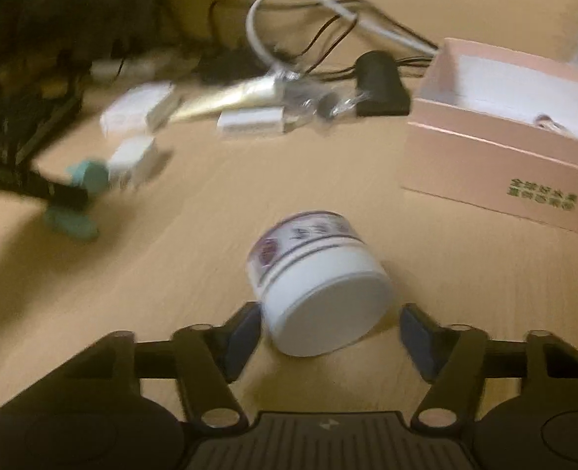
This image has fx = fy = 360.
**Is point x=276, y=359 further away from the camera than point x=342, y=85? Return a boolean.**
false

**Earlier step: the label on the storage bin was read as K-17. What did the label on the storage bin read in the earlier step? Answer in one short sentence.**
The storage bin's label read K-17.

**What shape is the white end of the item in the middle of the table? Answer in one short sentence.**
It is round.

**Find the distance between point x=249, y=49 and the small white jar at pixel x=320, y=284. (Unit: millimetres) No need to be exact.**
396 mm

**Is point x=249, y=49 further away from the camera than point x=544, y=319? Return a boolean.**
true

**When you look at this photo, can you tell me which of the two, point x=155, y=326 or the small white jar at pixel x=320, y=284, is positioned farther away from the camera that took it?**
point x=155, y=326

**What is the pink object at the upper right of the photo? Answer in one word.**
Box

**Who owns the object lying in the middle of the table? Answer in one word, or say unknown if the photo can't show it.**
Unknown

